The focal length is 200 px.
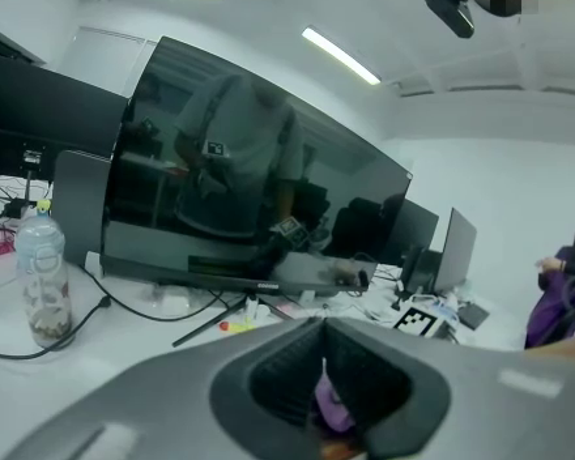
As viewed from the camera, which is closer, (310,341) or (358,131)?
(310,341)

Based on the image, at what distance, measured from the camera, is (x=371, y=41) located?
2.030 meters

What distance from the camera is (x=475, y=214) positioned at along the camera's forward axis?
1928mm

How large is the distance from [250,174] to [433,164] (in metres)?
3.389

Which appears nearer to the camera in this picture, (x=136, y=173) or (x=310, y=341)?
(x=310, y=341)

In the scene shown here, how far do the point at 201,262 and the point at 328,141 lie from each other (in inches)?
12.67

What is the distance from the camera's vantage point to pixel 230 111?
0.275m

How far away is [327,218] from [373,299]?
480 millimetres

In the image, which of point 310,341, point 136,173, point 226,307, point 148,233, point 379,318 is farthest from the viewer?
point 379,318

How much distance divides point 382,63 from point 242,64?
7.343ft

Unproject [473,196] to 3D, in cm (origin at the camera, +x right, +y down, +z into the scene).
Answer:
(252.2, -43.9, 195.7)

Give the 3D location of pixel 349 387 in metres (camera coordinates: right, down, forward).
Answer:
(0.029, 0.081, 0.083)

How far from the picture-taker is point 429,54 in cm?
175.9

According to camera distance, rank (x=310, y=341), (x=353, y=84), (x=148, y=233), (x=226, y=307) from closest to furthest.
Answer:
1. (x=310, y=341)
2. (x=148, y=233)
3. (x=226, y=307)
4. (x=353, y=84)

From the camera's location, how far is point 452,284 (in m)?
0.858

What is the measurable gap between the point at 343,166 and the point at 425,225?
39.59 inches

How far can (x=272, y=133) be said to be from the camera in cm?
31.0

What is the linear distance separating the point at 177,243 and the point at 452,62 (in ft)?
10.152

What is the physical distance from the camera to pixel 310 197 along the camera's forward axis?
0.377 m

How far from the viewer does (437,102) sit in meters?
2.503

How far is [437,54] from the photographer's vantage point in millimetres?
1684

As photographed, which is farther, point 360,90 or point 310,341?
point 360,90

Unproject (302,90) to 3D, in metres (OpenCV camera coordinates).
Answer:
(0.176, -2.169, 2.659)
